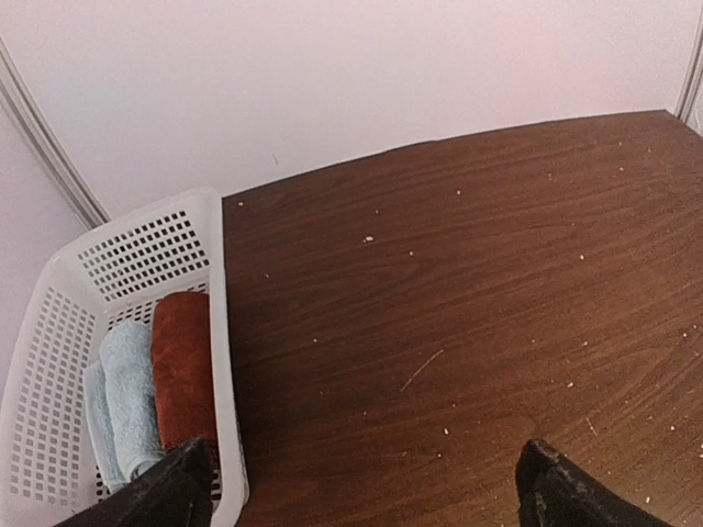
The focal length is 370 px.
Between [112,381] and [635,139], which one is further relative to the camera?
[635,139]

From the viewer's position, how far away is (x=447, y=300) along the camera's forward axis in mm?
367

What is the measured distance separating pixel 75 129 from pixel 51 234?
0.509 ft

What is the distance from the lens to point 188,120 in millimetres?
442

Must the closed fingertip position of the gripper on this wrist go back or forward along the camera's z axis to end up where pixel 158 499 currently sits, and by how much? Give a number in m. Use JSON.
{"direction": "back", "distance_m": 0.029}

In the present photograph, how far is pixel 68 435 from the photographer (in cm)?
28.3

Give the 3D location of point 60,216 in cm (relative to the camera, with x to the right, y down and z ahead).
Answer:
(-45.3, -8.8, 42.8)

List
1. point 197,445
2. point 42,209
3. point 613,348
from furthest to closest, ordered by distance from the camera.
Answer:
point 42,209
point 613,348
point 197,445

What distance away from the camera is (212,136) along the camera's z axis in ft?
1.547

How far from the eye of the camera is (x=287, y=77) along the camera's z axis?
17.13 inches

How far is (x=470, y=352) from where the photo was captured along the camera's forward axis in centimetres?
32.6

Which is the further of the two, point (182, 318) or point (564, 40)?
point (564, 40)

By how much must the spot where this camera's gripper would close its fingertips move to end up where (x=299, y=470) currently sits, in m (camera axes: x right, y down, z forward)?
(-0.053, 0.113, 0.188)

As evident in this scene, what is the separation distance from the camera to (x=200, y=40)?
0.366 meters

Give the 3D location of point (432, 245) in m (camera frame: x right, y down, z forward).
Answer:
(0.082, -0.033, 0.415)

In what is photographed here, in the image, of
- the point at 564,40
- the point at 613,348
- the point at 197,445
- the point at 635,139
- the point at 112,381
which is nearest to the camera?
the point at 197,445

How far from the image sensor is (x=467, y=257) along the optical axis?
39.8 centimetres

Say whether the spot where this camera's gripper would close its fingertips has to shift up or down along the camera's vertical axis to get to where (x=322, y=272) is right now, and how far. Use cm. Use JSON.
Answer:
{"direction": "up", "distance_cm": 5.5}

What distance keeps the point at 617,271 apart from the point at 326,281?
335mm

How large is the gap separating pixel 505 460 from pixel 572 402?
0.268 ft

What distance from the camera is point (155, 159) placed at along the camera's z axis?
471mm

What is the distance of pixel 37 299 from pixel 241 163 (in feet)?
1.122

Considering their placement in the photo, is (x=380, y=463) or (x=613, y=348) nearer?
(x=380, y=463)

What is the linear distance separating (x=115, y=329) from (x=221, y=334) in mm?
164

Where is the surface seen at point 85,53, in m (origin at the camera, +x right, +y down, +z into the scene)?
(-0.353, -0.284, 0.323)

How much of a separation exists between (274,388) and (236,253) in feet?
0.653

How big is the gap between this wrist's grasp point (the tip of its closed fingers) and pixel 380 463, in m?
0.211
